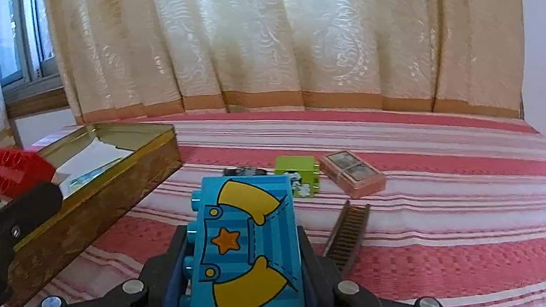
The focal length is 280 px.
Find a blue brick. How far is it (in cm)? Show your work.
Position in the image: (246, 258)
Edge pixels: (193, 255), (300, 255)
Apparent span = 300 - 193 = 107 px
Real span ≈ 3.7 cm
Depth = focal length · real span / apparent span = 280 · 3.7 / 107 = 9.7 cm
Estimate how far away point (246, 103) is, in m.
0.54
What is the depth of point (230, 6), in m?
0.46
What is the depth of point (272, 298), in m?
0.08
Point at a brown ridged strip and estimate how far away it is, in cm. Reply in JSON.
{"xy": [346, 235], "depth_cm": 19.2}
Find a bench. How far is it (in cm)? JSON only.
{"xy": [439, 211], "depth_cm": 21.0}
